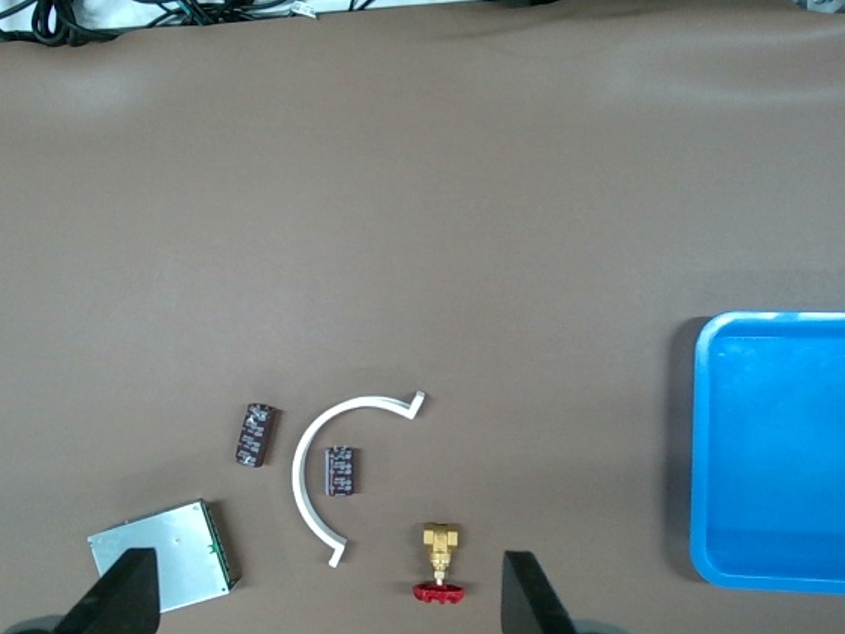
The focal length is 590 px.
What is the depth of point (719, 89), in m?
0.57
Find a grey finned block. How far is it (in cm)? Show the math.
Pixel: (260, 415)
Opposite edges: (247, 466), (263, 405)
Apparent size = sqrt((263 - 247)^2 + (466 - 405)^2) = 63 px
Physical size ≈ 6.5 cm
Distance from the camera = focal length * physical size / apparent size = 590 * 6.5 / 63 = 60.9 cm
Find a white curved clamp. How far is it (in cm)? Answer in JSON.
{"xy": [337, 542], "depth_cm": 59.8}
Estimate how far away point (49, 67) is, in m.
0.65
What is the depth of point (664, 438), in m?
0.58
